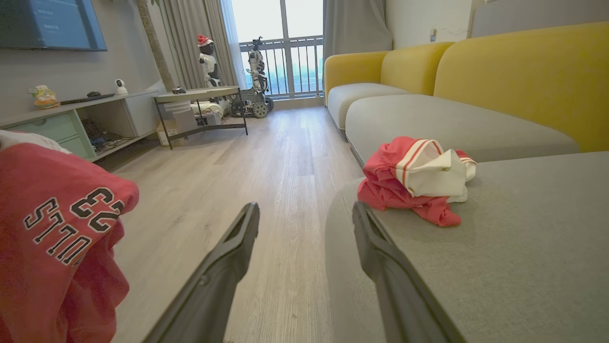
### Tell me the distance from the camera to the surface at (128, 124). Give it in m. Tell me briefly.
Around 1.94 m.

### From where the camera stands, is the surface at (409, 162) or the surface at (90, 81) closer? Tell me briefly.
I'd say the surface at (409, 162).

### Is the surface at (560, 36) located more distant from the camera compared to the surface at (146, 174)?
nope

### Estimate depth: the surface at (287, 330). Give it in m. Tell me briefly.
Estimated at 0.59 m.

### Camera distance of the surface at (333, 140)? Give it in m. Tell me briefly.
The surface at (333, 140) sits about 1.98 m away.

